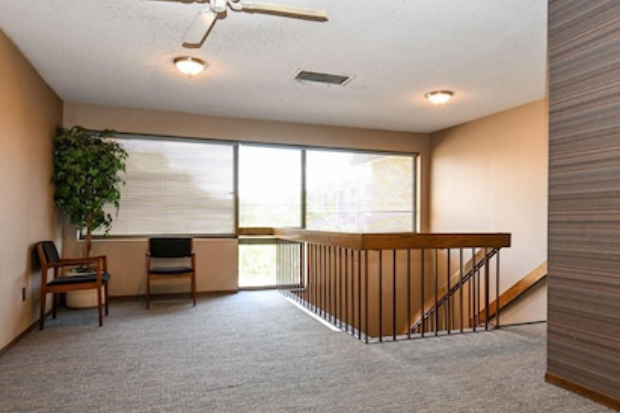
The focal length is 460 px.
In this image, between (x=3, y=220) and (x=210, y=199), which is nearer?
(x=3, y=220)

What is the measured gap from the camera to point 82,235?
591 cm

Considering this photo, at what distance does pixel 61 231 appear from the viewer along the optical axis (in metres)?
5.71

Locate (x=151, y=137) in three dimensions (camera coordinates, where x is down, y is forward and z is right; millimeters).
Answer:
(-905, 6230, -2080)

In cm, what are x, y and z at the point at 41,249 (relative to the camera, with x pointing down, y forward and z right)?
(41, 444, -250)

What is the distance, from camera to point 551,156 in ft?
9.06

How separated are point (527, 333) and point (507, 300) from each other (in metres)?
1.28

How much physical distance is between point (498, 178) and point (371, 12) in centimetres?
355

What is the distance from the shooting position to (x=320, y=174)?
7.02 metres

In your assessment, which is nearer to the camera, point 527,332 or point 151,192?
point 527,332

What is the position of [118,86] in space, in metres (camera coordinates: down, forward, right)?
(-1.30, 5.15, -2.07)

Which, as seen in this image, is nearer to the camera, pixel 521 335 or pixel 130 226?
pixel 521 335

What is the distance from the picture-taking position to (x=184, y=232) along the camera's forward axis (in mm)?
6378

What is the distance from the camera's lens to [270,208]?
22.1 ft

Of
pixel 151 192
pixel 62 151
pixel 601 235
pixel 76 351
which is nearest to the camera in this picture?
pixel 601 235

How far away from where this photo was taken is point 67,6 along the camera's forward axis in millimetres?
3253

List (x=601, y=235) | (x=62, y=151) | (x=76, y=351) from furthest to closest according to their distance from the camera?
(x=62, y=151) → (x=76, y=351) → (x=601, y=235)

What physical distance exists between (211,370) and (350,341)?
4.00 ft

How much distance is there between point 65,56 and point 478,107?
15.1 feet

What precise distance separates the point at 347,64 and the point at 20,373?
3547mm

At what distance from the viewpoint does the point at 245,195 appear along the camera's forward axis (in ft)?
21.7

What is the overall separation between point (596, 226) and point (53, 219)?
5361 millimetres

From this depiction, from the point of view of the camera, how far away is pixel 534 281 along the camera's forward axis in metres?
4.93
